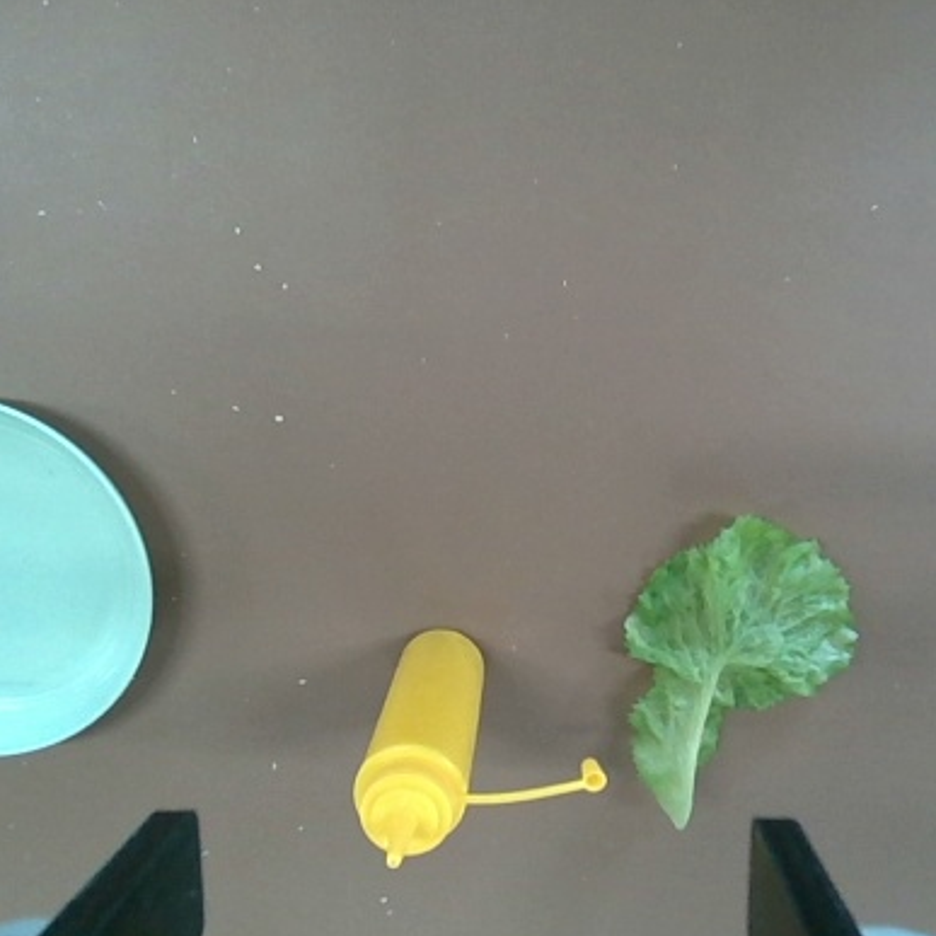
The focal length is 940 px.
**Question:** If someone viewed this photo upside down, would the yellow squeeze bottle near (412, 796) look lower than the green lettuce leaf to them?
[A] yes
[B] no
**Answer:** [B]

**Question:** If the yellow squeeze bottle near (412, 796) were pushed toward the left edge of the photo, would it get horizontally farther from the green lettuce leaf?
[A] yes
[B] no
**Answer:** [A]

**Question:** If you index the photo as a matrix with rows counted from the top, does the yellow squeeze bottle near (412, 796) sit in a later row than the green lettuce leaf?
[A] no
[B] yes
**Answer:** [B]

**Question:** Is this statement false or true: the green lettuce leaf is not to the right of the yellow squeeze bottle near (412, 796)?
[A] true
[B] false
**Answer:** [B]

